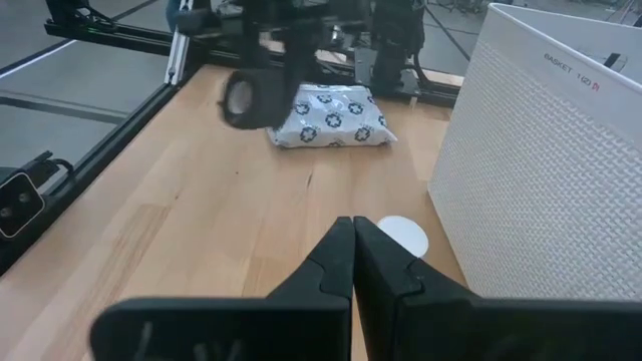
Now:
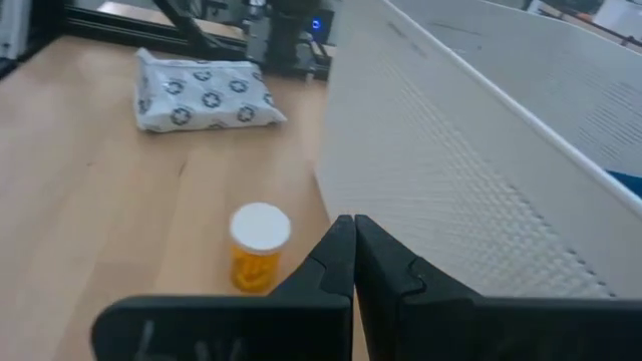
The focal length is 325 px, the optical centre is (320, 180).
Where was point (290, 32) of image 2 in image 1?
[399, 58]
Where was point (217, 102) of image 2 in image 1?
[338, 123]
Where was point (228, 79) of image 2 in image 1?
[346, 102]
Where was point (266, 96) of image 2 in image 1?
[380, 118]
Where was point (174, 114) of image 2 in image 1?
[302, 132]
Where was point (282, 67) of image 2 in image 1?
[387, 91]
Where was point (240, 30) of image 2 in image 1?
[344, 56]
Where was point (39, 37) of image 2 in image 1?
[191, 66]
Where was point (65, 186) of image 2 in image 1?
[221, 189]
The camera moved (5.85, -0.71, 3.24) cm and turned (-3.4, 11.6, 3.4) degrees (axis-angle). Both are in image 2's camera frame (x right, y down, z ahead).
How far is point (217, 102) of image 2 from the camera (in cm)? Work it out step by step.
Match in image 1: (338, 123)
Lens distortion: small
Corrected for the turn = (338, 123) rotated by (3.4, -11.6, -3.4) degrees = (268, 103)
Disparity in x = 268 - 217 = 51 px
Pixels from centre = 268 - 320 = -52 px
Depth = (focal length * move right - pixels from centre * move ahead) / disparity = (325 * 5.85 - (-52) * 3.24) / 51 = (1901.25 - (-168.48)) / 51 = 2069.73 / 51 = 40.6 cm
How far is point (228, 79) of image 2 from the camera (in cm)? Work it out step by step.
Match in image 1: (346, 102)
Lens distortion: small
Corrected for the turn = (346, 102) rotated by (3.4, -11.6, -3.4) degrees = (274, 81)
Disparity in x = 274 - 228 = 46 px
Pixels from centre = 274 - 320 = -46 px
Depth = (focal length * move right - pixels from centre * move ahead) / disparity = (325 * 5.85 - (-46) * 3.24) / 46 = (1901.25 - (-149.04)) / 46 = 2050.29 / 46 = 44.6 cm
